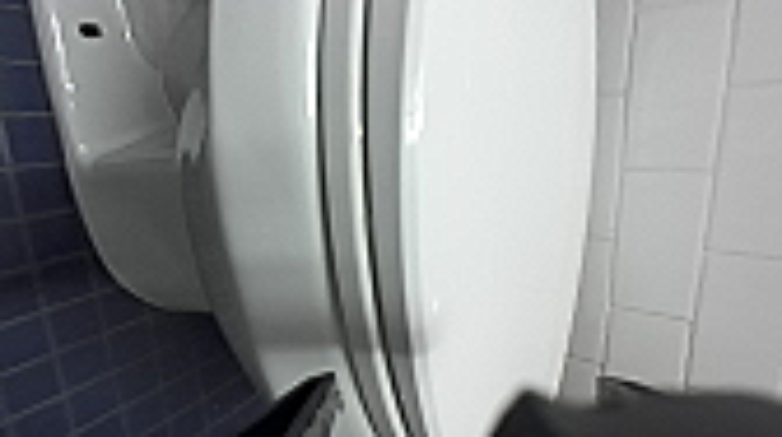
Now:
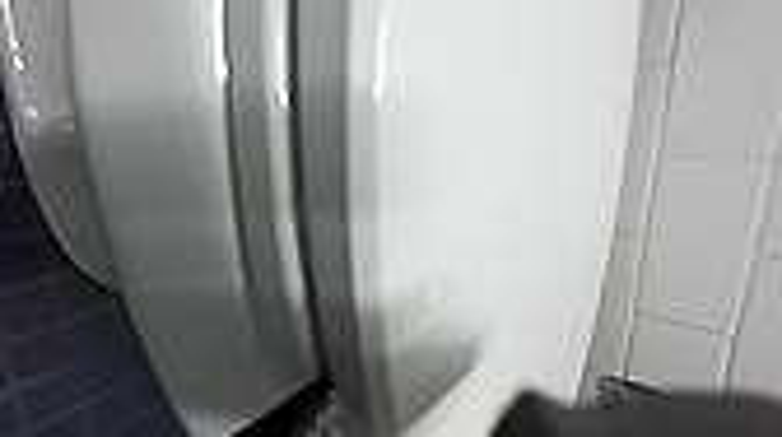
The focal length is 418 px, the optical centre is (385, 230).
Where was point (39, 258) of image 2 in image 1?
[86, 275]
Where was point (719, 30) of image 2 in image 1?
[663, 67]
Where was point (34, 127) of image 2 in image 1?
[86, 161]
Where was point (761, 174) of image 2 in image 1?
[704, 184]
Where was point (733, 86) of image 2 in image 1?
[677, 112]
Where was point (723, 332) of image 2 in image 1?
[683, 318]
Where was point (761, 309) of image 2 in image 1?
[712, 296]
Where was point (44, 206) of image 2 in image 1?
[91, 230]
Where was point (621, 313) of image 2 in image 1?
[598, 306]
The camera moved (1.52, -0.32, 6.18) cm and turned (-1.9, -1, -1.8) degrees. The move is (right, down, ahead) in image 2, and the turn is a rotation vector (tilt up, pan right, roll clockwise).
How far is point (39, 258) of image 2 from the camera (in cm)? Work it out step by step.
Same point in image 1: (86, 275)
Lens distortion: small
With the camera's turn undone = (86, 275) rotated by (1.9, 1, 1.8) degrees = (97, 251)
Parallax in x = 97 - 39 = 58 px
Pixels from centre = 97 - 385 = -288 px
Depth = (focal length * move right - pixels from centre * move ahead) / parallax = (418 * 1.52 - (-288) * 6.18) / 58 = (635.36 - (-1779.84)) / 58 = 2415.2 / 58 = 41.6 cm
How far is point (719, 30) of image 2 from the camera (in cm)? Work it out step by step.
Same point in image 1: (663, 67)
Lens distortion: small
With the camera's turn undone = (663, 67) rotated by (1.9, 1, 1.8) degrees = (683, 58)
Parallax in x = 683 - 719 = -36 px
Pixels from centre = 683 - 385 = 298 px
Depth = (focal length * move right - pixels from centre * move ahead) / parallax = (418 * 1.52 - 298 * 6.18) / (-36) = (635.36 - 1841.64) / (-36) = -1206.28 / (-36) = 33.5 cm
